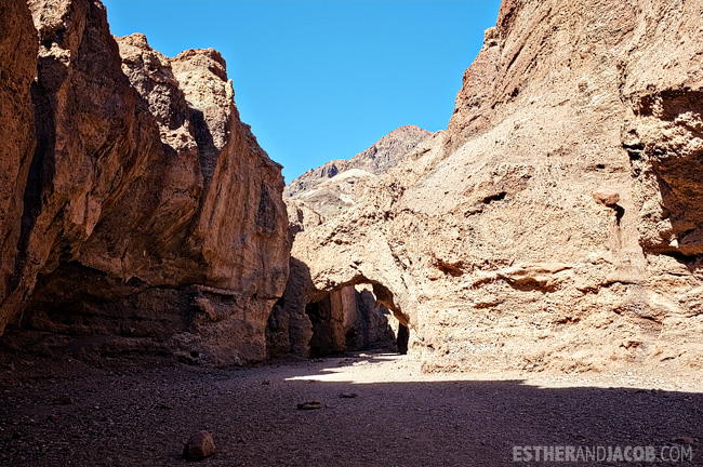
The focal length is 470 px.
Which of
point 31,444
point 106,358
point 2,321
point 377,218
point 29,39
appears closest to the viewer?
point 31,444

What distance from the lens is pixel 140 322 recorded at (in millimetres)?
10328

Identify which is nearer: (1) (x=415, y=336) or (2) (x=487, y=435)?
(2) (x=487, y=435)

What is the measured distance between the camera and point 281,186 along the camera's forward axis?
597 inches

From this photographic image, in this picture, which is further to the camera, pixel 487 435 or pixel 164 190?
pixel 164 190

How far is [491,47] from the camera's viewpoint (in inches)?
473

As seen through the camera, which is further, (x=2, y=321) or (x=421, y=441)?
(x=2, y=321)

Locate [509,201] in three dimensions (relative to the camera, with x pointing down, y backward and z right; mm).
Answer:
(-583, -8562, 2897)

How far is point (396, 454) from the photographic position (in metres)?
3.30

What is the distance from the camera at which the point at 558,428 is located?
12.6ft

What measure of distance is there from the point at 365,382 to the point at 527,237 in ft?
12.4

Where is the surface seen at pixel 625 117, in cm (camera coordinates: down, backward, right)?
(-193, -775, 454)

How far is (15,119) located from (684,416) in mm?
6675

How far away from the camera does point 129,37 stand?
1041 cm

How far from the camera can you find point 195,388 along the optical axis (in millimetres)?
7262

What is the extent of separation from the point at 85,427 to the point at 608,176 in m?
8.16

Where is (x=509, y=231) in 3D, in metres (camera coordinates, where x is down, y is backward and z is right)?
(-0.03, -8.47, 2.87)

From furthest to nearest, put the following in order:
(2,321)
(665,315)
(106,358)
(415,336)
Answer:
(415,336) > (106,358) > (665,315) > (2,321)

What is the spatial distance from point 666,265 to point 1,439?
8.36 metres

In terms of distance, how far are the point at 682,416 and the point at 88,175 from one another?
24.6 ft

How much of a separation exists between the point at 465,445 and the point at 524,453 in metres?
0.43

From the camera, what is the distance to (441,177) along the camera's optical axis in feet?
33.9

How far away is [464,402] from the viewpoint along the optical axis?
5211 mm
